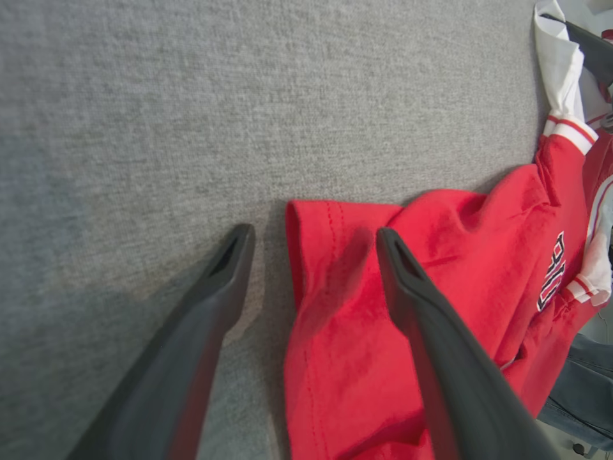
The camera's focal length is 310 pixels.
**the depth at the surface at (257, 168) (centimeters)? No need to be exact.**
9

**Compute the depth of the surface at (93, 220) in camera coordinates. I need it in centimeters. No need to be exact.**
7

**From the camera, how far is the surface at (65, 88) (centimeters)? No need to be exact.**
6

**How far apart, point to point, are the surface at (470, 68) and the surface at (65, 257) (centimeters)? No need to be exact.**
20

